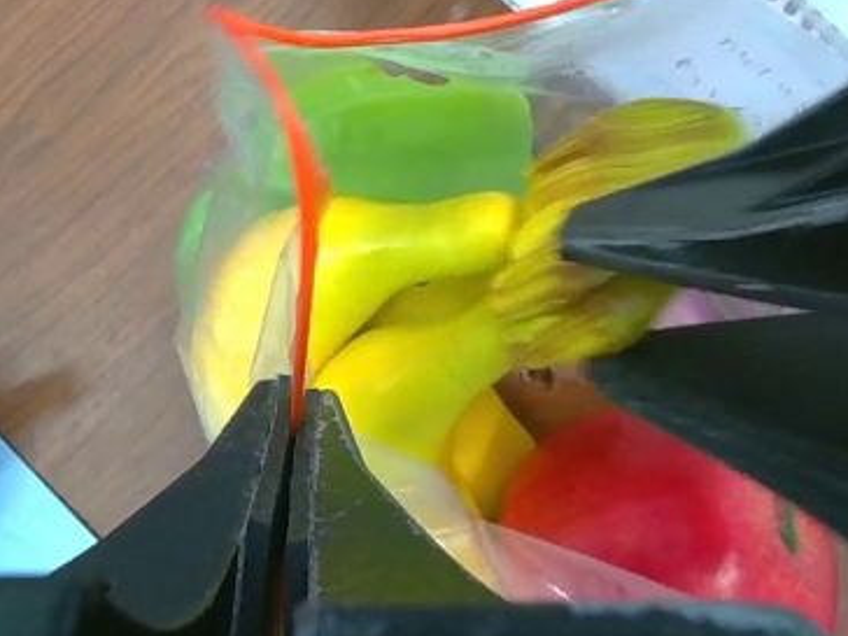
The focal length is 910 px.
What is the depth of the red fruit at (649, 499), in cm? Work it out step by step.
Real size ≈ 7.6 cm
Edges: (530, 455), (836, 569)
Size in the image = √((836 - 530)² + (569 - 455)²) = 327 px
Depth = focal length × real size / size in the image = 910 × 7.6 / 327 = 21.1 cm
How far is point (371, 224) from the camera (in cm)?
18.1
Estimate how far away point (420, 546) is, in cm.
8.8
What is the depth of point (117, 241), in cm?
35.2
